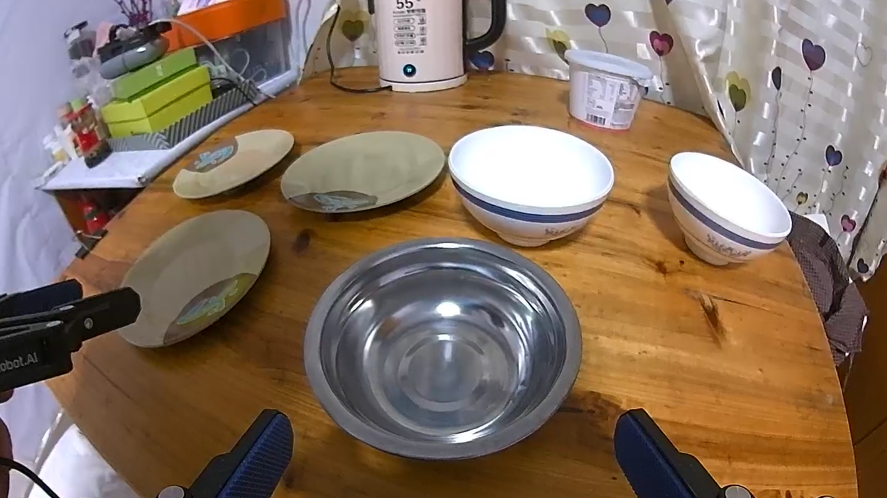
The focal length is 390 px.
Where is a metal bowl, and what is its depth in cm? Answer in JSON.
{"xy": [442, 349], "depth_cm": 21.4}
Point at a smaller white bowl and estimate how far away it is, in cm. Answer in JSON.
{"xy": [757, 218], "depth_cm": 24.5}
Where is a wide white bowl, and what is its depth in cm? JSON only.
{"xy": [533, 184], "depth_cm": 27.4}
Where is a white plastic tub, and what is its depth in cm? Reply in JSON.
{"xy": [606, 85], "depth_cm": 38.7}
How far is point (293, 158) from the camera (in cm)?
39.1
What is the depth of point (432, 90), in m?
0.53
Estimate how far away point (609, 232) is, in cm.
28.9
